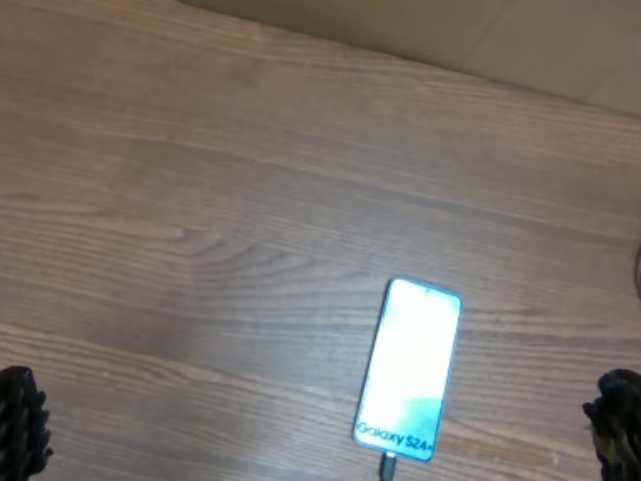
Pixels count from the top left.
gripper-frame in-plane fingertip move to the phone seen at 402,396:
9 cm to the right, 30 cm down.
